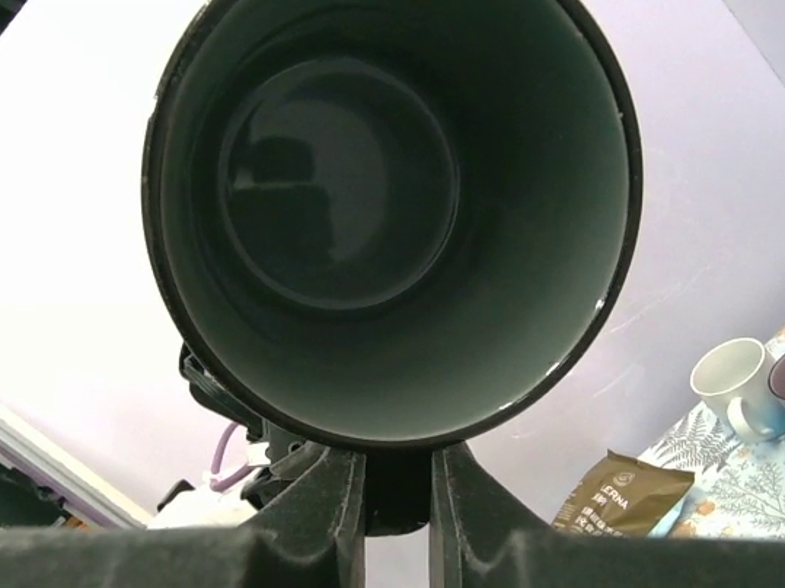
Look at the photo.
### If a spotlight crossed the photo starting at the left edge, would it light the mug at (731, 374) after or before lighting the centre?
after

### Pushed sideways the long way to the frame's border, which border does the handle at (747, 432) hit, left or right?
left

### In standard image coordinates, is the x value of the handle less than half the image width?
no

